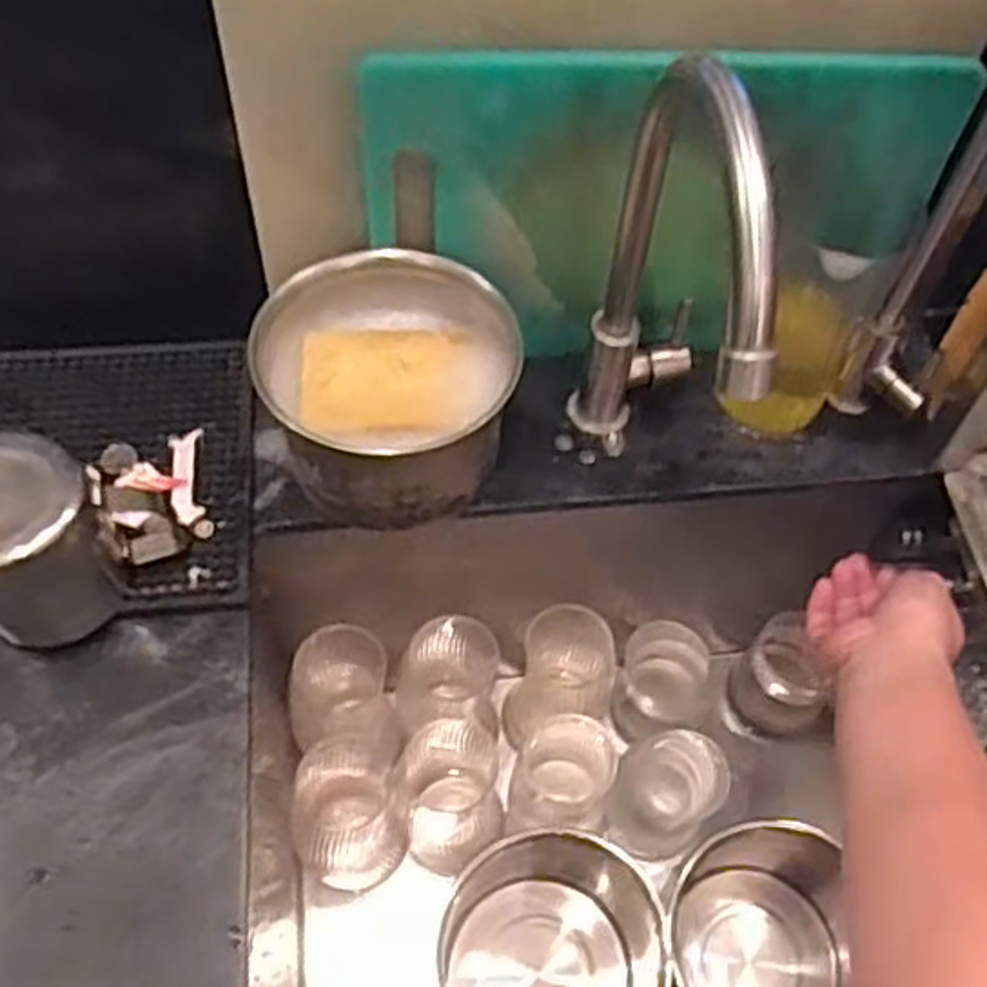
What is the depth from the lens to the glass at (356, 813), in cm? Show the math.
Opposite edges: (350, 734), (351, 893)
Actual size parallel to the image plane ≈ 11.8 cm
Apparent size = √((351 - 350)² + (893 - 734)²) = 159 px
Focal length ≈ 1020 px
Depth = focal length × actual size / apparent size = 1020 × 11.8 / 159 = 75.7 cm
